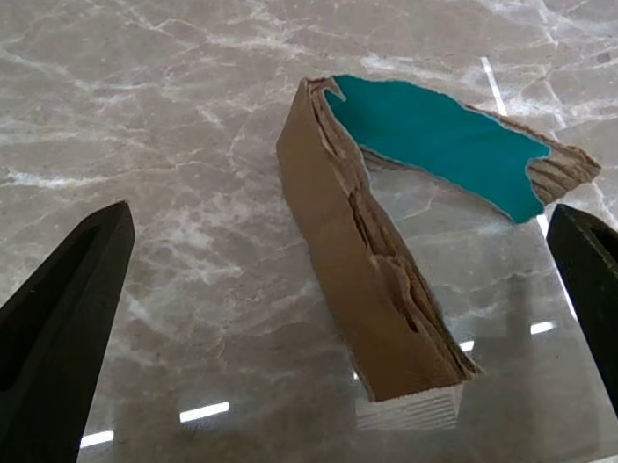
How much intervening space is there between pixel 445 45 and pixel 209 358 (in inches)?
4.67

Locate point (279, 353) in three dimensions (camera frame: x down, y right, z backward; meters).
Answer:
(0.032, -0.008, -0.151)

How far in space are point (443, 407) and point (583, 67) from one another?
0.114m

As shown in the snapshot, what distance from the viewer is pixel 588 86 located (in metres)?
0.181

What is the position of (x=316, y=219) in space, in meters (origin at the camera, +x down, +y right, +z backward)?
(-0.003, 0.002, -0.136)

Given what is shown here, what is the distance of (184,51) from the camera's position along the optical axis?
177mm

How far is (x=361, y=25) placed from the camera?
18.3 cm

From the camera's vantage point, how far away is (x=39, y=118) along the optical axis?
0.549 ft

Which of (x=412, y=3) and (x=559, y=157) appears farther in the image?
(x=412, y=3)

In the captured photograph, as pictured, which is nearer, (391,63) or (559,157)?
(559,157)

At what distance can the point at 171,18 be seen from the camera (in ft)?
0.591

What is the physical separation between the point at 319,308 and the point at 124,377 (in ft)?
0.176

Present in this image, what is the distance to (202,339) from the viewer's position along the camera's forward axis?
151 millimetres

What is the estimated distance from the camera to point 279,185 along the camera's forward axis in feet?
0.540

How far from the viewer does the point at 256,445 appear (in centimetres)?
14.4

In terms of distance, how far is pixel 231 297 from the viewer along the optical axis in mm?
155

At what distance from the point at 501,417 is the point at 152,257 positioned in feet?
0.333

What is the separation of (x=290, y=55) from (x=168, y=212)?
0.202ft

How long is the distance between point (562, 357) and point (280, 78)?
0.368ft

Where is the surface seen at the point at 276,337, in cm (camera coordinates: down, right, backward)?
(2.8, -0.9, -15.2)
